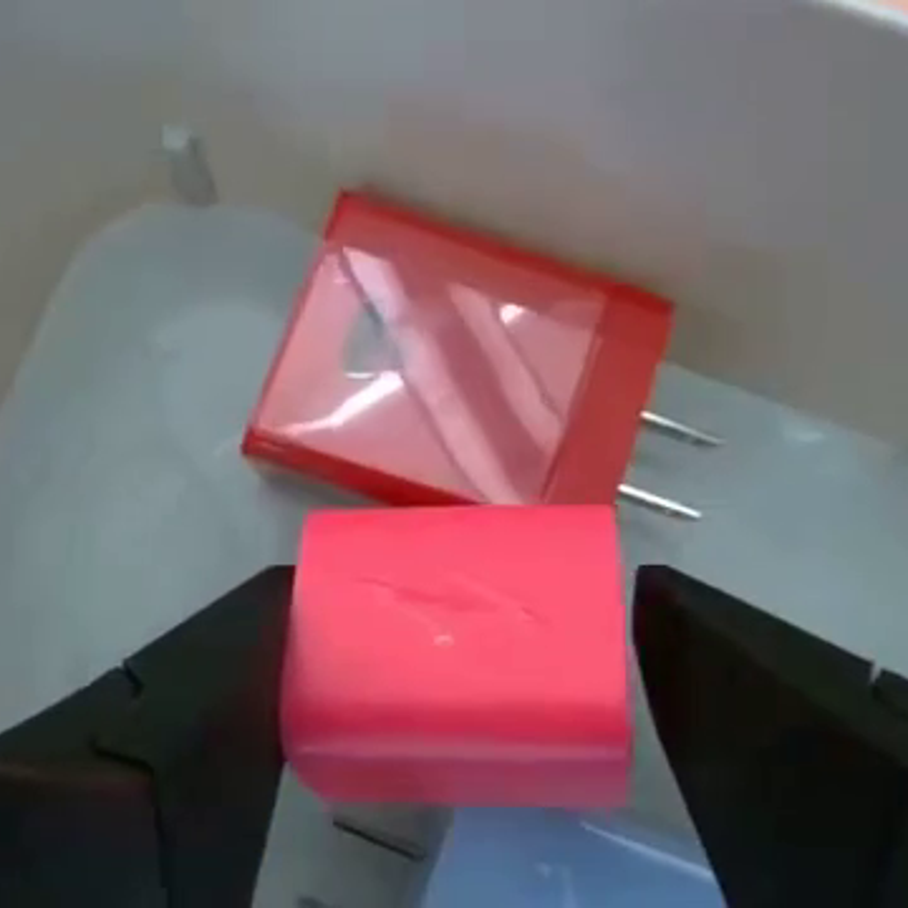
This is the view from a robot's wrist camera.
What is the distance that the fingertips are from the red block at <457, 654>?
2.1 cm
